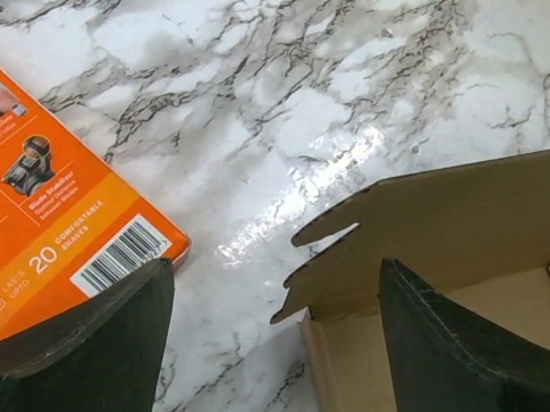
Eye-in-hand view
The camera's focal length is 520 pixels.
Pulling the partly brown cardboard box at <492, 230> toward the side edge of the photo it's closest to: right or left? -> right
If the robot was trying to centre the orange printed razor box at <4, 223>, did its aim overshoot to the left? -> no
